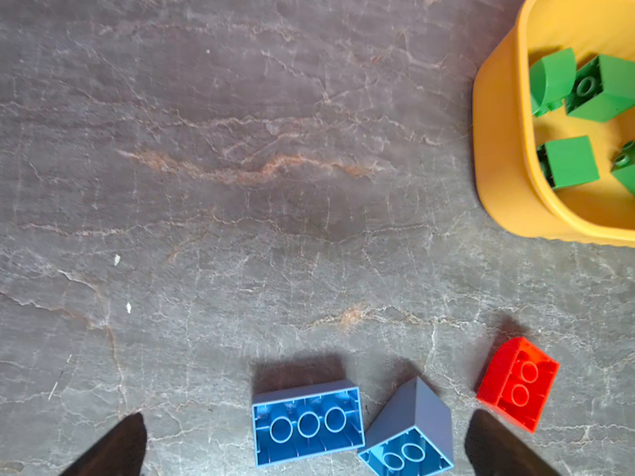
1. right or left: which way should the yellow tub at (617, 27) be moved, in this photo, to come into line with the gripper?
left
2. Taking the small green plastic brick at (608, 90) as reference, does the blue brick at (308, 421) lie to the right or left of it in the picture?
left
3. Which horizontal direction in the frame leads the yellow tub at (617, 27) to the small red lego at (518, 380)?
left
